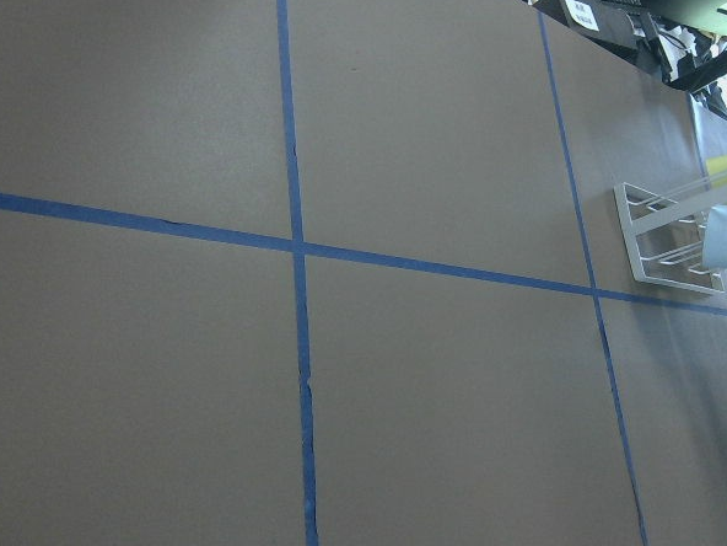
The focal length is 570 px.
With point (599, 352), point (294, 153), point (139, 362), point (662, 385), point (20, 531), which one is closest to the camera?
point (20, 531)

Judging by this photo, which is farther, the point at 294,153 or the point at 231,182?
the point at 294,153

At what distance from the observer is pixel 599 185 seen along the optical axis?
0.745 meters

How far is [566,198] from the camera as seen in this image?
686mm

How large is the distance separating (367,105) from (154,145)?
0.212 m

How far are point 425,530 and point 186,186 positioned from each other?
307 mm

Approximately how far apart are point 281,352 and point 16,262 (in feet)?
0.564

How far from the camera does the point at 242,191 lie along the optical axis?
1.381ft

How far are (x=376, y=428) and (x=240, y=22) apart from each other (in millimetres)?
342

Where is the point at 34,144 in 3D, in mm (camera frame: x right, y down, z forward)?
(-199, -78, 344)

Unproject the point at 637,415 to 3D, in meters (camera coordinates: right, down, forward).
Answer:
(0.309, 0.160, 0.643)

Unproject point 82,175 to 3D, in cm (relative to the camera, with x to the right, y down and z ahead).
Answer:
(-17.5, -6.1, 35.6)

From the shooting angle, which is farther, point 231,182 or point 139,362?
point 231,182

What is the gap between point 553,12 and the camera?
93.5 cm

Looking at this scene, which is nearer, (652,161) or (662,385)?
(662,385)

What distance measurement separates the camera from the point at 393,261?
19.36 inches

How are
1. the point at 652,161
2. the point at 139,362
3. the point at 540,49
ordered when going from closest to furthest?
the point at 139,362
the point at 540,49
the point at 652,161

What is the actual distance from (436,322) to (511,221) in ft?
0.565

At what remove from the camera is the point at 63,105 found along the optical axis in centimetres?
36.1

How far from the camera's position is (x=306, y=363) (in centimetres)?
41.0

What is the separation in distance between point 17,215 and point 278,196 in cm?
17.7

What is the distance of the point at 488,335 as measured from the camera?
1.754ft

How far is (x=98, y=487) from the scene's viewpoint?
310mm
